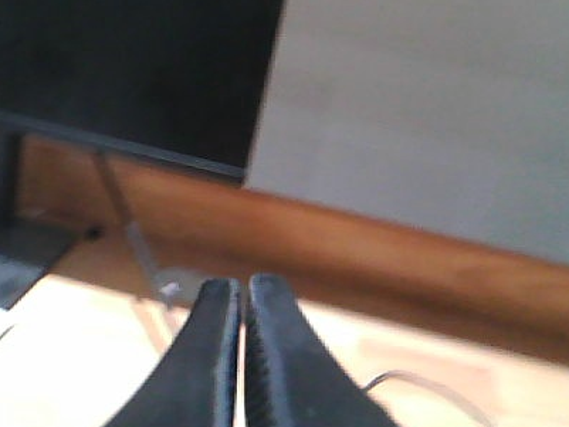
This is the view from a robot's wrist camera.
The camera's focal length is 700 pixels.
**hey which is further back, the spot at pixel x=139, y=156 or the spot at pixel x=125, y=423
Tell me briefly.**
the spot at pixel x=139, y=156

**Need depth of the spot at pixel x=416, y=400 from the camera. Tell me briefly.**
Maybe 64.7 cm.

**How far away from the viewer does the spot at pixel x=517, y=326 sit? Tell me briefly.**
81.6 cm.

**Range to the spot at pixel x=231, y=195? Answer in a sentence.**
Its depth is about 78.6 cm.

**Kindly provide the distance between the spot at pixel x=416, y=400 and the spot at pixel x=517, y=326. Answer in a sentence.**
That's roughly 22.5 cm.

**hey which is further back, the spot at pixel x=274, y=423 or the spot at pixel x=88, y=14
Answer in a sentence.**
The spot at pixel x=88, y=14, it's more distant.

**what's the real distance the spot at pixel x=231, y=195 to the spot at pixel x=274, y=423
Tell me briefly.**
Estimated: 71.7 cm.

